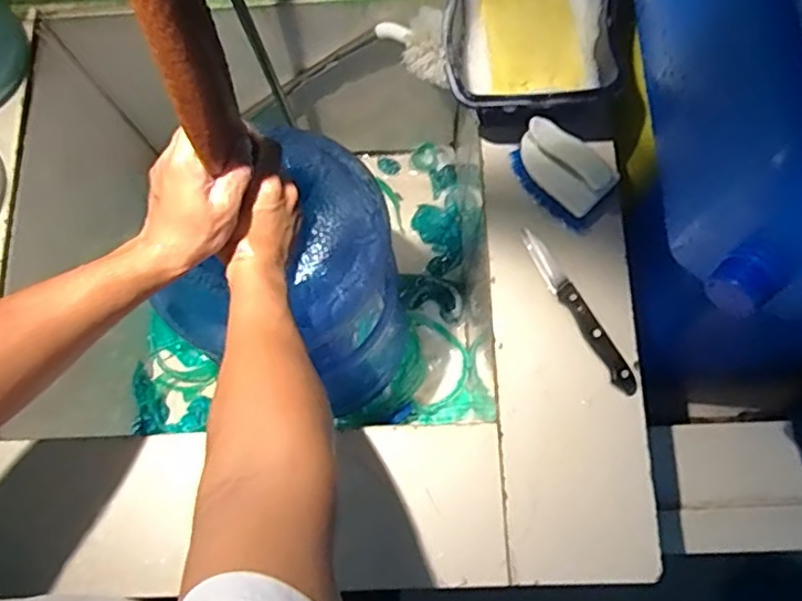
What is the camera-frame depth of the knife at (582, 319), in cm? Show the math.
Edge pixels: (523, 229), (634, 394)
Actual size across the view ≈ 18.8 cm
Apparent size = √((634 - 523)² + (394 - 229)²) = 199 px
Focal length ≈ 630 px
Distance = focal length · actual size / apparent size = 630 · 18.8 / 199 = 59.5 cm
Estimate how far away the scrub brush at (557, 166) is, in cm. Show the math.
Edge pixels: (521, 137), (610, 195)
Actual size across the view ≈ 10.1 cm
Apparent size = √((610 - 521)² + (195 - 137)²) = 106 px
Distance = focal length · actual size / apparent size = 630 · 10.1 / 106 = 60.0 cm
